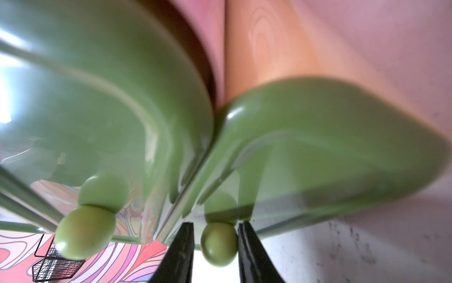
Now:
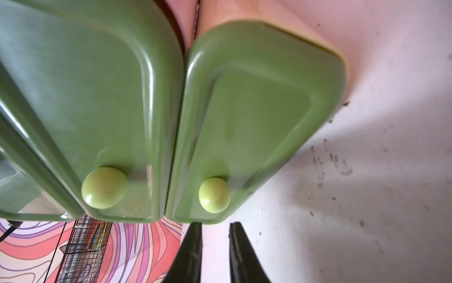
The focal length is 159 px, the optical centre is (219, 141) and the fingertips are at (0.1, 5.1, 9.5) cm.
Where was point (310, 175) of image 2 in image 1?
[322, 238]
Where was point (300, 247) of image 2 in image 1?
out of view
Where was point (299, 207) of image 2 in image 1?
[305, 267]
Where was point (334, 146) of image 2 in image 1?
[358, 223]
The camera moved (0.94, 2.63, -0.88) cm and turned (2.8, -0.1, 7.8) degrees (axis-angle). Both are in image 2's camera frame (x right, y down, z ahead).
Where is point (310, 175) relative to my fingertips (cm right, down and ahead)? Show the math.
Same point in image 1: (322, 238)
Lens distortion: small
Corrected for the turn = (322, 238) rotated by (-2.8, 0.1, -7.8) degrees = (339, 234)
Parallax in y = 234 − 175 = 59 px
Pixels from centre = 234 − 141 = 93 px
Depth = (focal length × move down − pixels from centre × move ahead) ÷ parallax = (159 × 2.63 − 93 × (-0.88)) ÷ 59 = (418.17 − (-81.84)) ÷ 59 = 500.01 ÷ 59 = 8.5 cm
Right of the camera = (x − centre x) × depth ÷ focal length = (310 − 219) × 8.5 ÷ 159 = 4.9 cm
Down from the camera = (y − centre y) × depth ÷ focal length = (175 − 141) × 8.5 ÷ 159 = 1.8 cm
From the fingertips = (right, down, depth) − fingertips = (4.9, 1.8, 8.5) − (0.1, 5.1, 9.5) = (4.8, -3.3, -1.0) cm
Between the fingers? no
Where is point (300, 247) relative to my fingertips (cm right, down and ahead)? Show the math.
Same point in image 1: out of view, so can't triangulate
Depth by eye ≈ 8.9 cm
Right of the camera ≈ 4.6 cm
Down from the camera ≈ 5.6 cm
From the fingertips = (right, down, depth) − fingertips = (4.6, 5.6, 8.9) − (0.1, 5.1, 9.5) = (4.5, 0.5, -0.6) cm
Between the fingers? maybe
